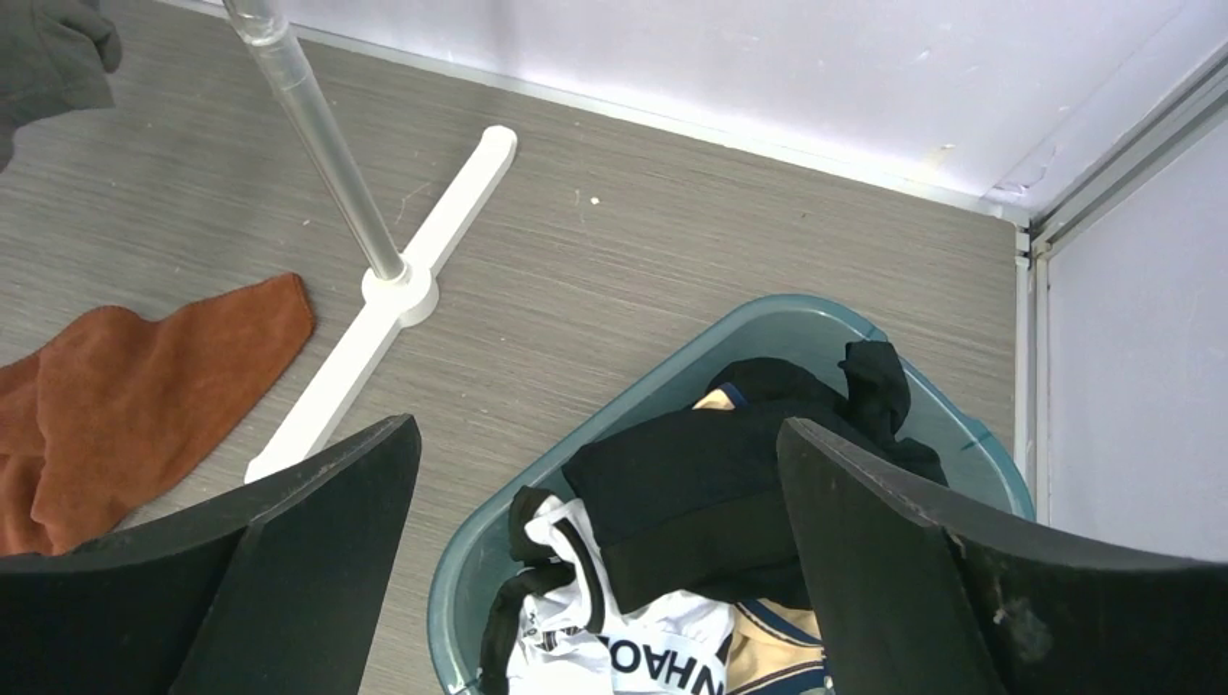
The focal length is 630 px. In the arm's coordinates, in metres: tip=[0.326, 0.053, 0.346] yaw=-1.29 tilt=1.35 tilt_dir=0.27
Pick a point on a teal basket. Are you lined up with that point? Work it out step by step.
Teal basket: pixel (791, 326)
Spot straight below the gripper: (578, 573)
Gap right in the image ≈ 0.152 m
Gap up in the image ≈ 0.177 m
Image right, in the arm's axes = (cos(yaw), sin(yaw)) = (cos(-1.29), sin(-1.29)) = (0.277, -0.961)
Image up, in the arm's axes = (-sin(yaw), cos(yaw)) = (0.961, 0.277)
Move = gap right × image right + gap up × image up = 0.152 × (0.277, -0.961) + 0.177 × (0.961, 0.277) = (0.212, -0.097) m
Target = tip + move = (0.326, 0.053) + (0.212, -0.097) = (0.538, -0.044) m
Length of the move = √(0.212² + (-0.097)²) = 0.233 m
Lined up (within 0.02 m)? 0.233 ≥ 0.02, so no
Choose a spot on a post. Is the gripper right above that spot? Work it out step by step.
Post: pixel (274, 42)
Spot straight below the gripper: (578, 573)
Gap right in the image ≈ -0.156 m
Gap up in the image ≈ 0.224 m
Image right, in the arm's axes = (cos(yaw), sin(yaw)) = (cos(-1.29), sin(-1.29)) = (0.277, -0.961)
Image up, in the arm's axes = (-sin(yaw), cos(yaw)) = (0.961, 0.277)
Move = gap right × image right + gap up × image up = -0.156 × (0.277, -0.961) + 0.224 × (0.961, 0.277) = (0.172, 0.212) m
Target = tip + move = (0.326, 0.053) + (0.172, 0.212) = (0.498, 0.265) m
Length of the move = √(0.172² + 0.212²) = 0.273 m
Lined up (within 0.02 m)? 0.273 ≥ 0.02, so no
